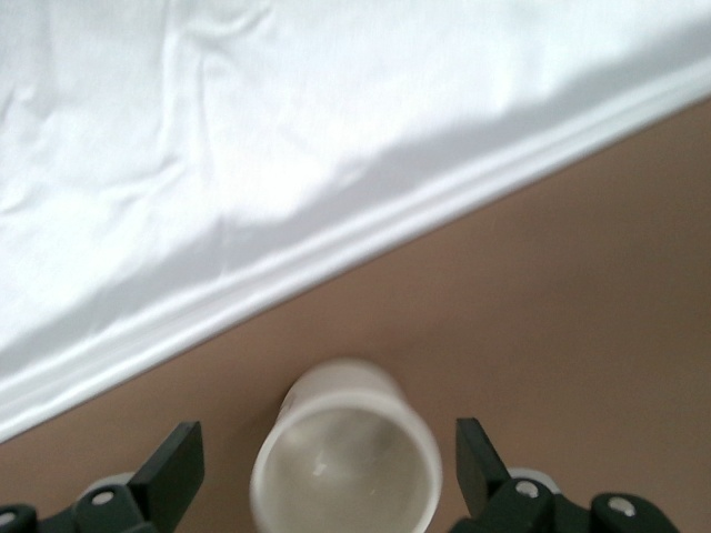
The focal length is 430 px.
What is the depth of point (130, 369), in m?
0.289
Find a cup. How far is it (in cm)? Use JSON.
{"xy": [349, 463], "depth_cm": 29.9}
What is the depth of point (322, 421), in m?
0.298
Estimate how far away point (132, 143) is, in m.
0.285
